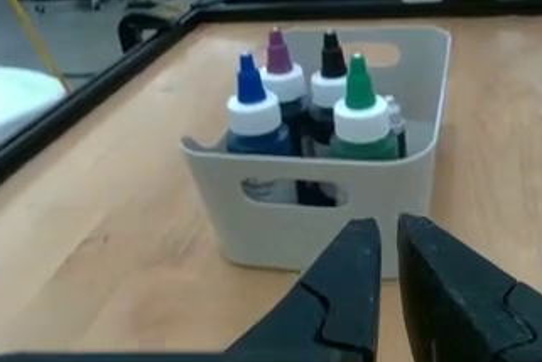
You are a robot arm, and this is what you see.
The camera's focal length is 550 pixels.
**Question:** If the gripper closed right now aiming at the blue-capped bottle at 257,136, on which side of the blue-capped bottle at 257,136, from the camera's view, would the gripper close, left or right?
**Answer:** Right

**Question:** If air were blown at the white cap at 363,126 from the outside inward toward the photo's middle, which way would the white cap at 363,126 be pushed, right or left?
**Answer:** Left

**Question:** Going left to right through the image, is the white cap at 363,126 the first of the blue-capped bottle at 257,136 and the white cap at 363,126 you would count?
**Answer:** No

